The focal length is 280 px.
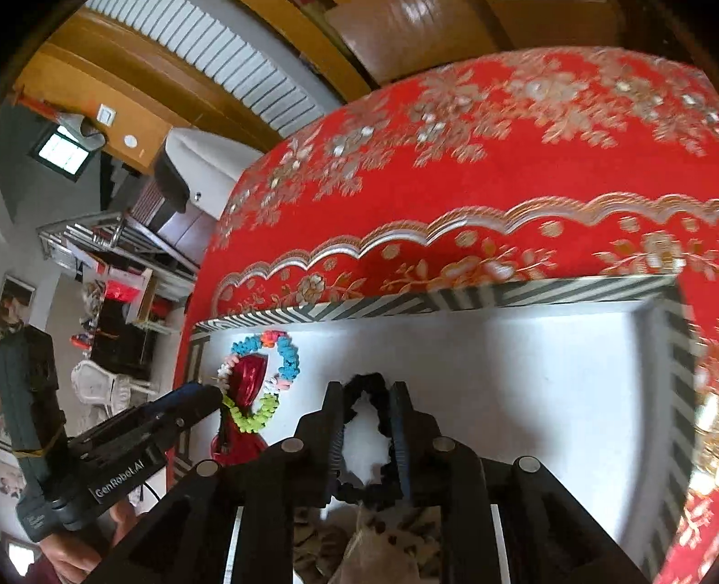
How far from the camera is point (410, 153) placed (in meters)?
0.207

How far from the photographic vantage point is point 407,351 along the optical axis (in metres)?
0.140

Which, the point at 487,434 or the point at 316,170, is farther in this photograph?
the point at 316,170

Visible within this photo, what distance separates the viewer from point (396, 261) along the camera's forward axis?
17.2 cm

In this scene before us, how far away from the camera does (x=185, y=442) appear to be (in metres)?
0.191

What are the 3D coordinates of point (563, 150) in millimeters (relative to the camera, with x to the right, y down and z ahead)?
(133, -98, 133)

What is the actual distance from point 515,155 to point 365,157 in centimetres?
13.4

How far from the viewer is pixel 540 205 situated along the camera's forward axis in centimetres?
13.1

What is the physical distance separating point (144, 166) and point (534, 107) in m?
1.220

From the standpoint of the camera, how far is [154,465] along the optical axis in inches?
3.37

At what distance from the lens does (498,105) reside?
0.583 feet

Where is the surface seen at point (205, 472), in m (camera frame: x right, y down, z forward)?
(-0.044, 0.050, 0.059)

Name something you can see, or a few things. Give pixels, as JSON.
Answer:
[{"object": "black bracelet", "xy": [366, 384]}]

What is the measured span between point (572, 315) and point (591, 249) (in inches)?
1.64

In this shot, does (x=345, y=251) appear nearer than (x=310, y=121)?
Yes

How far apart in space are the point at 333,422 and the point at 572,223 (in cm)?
15.2

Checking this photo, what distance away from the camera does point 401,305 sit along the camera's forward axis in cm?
12.1

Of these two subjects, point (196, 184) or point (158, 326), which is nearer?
point (196, 184)
